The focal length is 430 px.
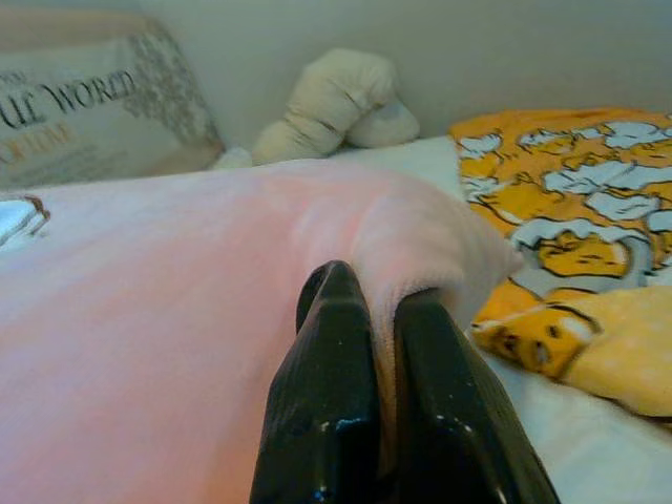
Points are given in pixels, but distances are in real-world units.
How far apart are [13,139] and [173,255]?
0.925 metres

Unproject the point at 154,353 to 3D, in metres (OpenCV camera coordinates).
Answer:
(-0.042, 0.023, 0.099)

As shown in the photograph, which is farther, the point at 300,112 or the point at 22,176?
the point at 300,112

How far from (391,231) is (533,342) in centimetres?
35.8

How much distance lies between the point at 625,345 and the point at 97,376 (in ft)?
1.304

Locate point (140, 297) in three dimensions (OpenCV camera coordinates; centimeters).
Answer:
(-5.5, 1.3, 11.8)

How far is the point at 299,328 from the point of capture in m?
0.079

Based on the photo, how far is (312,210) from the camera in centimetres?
13.1

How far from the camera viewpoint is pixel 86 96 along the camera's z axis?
3.235ft

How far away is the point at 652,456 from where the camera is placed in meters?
0.301

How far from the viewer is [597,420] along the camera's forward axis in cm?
33.3

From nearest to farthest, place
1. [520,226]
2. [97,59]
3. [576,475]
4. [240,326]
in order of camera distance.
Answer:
1. [240,326]
2. [576,475]
3. [520,226]
4. [97,59]

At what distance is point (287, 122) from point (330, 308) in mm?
1136

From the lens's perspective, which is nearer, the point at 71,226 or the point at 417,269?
the point at 417,269

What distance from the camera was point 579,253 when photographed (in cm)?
53.4

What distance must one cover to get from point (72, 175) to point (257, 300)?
3.275 feet

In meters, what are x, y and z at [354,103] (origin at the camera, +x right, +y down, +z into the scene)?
(0.045, -0.385, 1.100)

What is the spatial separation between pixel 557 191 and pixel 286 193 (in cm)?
68.9

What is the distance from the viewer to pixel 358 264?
0.091 metres

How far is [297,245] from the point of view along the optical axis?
0.401 ft

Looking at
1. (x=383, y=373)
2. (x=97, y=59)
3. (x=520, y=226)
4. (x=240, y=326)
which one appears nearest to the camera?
(x=383, y=373)

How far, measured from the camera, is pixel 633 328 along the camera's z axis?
1.208ft

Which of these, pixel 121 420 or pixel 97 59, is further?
pixel 97 59
